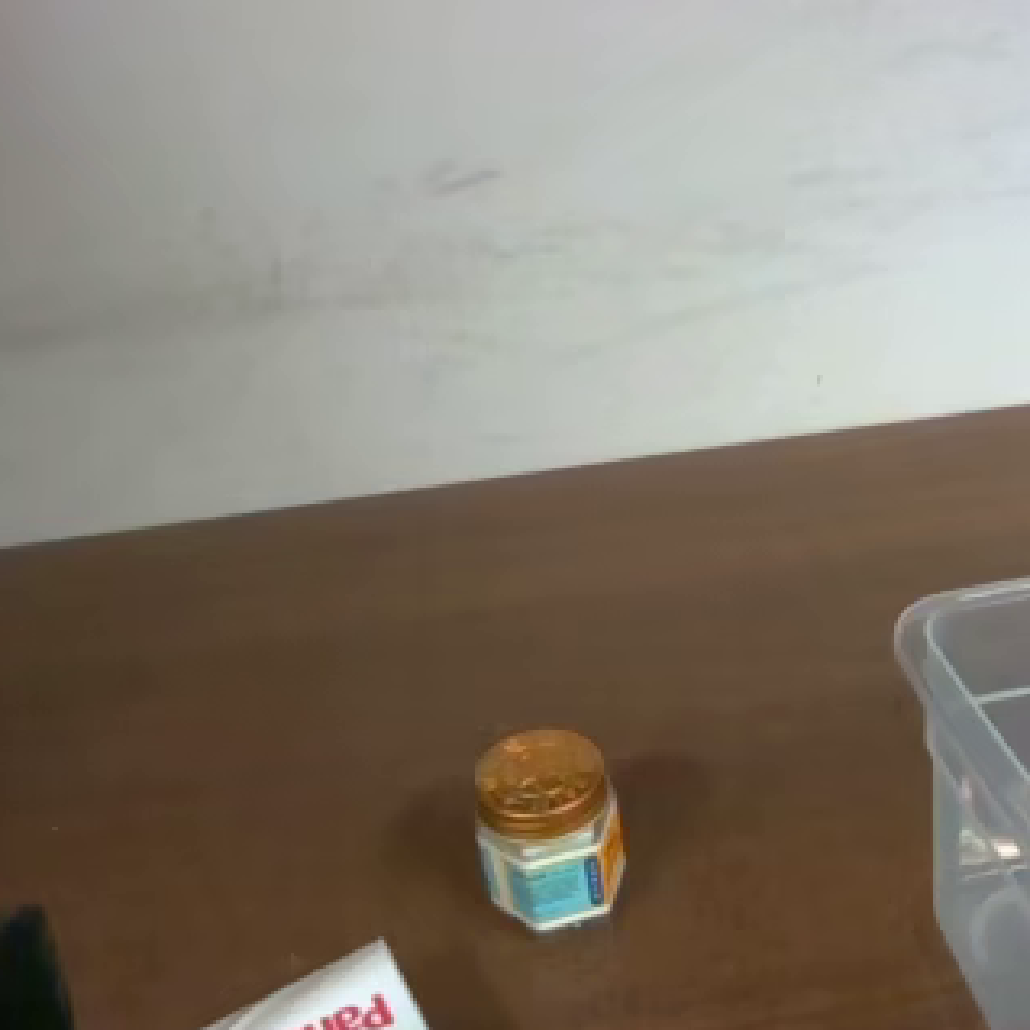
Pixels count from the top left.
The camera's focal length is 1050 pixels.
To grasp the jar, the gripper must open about 4.3 centimetres.
